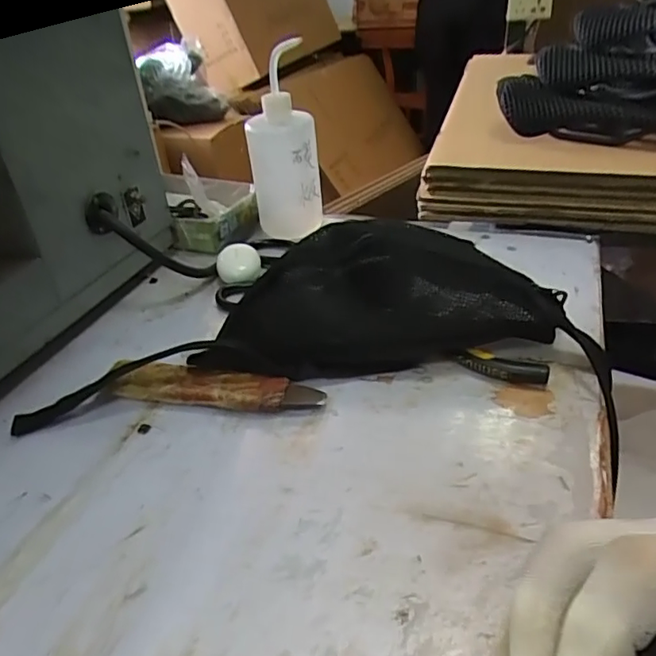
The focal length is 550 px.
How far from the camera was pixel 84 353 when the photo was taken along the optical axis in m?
0.514

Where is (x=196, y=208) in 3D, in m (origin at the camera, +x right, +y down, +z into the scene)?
(-0.166, -0.151, 0.694)

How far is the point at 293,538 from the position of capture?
1.109ft

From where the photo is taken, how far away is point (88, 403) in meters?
0.446

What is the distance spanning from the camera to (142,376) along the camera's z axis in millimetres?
449

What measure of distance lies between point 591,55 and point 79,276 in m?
0.632

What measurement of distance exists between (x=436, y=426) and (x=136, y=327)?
0.316 metres

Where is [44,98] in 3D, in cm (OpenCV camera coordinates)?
(-23.3, -18.8, 45.1)

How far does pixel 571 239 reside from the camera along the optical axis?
61.3cm

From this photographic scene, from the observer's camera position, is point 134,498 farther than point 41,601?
Yes

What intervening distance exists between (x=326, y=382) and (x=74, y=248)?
0.886 ft

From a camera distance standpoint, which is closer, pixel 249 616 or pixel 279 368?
pixel 249 616

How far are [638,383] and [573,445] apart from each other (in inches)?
18.82

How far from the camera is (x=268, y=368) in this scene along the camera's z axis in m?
0.449

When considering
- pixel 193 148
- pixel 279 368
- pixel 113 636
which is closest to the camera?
pixel 113 636

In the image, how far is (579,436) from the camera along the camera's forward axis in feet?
1.256

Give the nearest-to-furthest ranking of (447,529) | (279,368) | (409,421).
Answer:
1. (447,529)
2. (409,421)
3. (279,368)

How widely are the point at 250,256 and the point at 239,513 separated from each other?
1.048ft

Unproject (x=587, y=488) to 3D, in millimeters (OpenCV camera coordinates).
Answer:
(164, 102, 348)

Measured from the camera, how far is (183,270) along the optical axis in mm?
565

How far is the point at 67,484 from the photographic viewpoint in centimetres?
38.4

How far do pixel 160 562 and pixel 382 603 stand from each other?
0.436 feet
